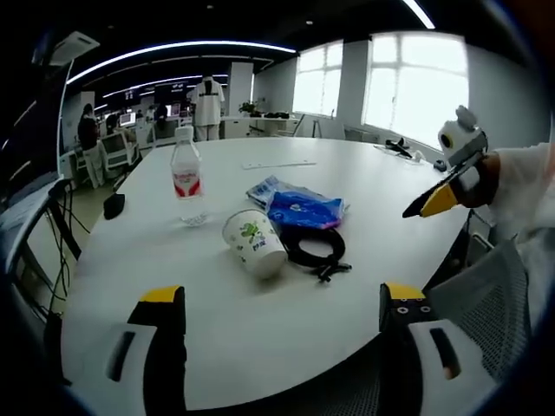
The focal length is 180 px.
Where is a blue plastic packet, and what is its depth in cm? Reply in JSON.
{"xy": [299, 208], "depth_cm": 33.7}
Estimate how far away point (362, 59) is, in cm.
215.1
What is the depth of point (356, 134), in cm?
231.3
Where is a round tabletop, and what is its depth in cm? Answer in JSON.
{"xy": [285, 347], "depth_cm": 15.1}
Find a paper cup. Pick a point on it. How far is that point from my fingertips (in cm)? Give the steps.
Where the fingertips would meet: pixel (279, 277), depth ~ 12.4 cm
Paper cup: pixel (253, 243), depth ~ 21.3 cm
Ahead = object depth - fingertip depth = 21.3 - 12.4 = 8.9 cm
Right of the fingertips ~ -3.3 cm
Down from the fingertips ~ -0.6 cm
Straight-line distance = sqrt(ahead**2 + right**2 + down**2) = sqrt(8.9**2 + (-3.3)**2 + (-0.6)**2) = 9.5 cm
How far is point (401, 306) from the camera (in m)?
0.069
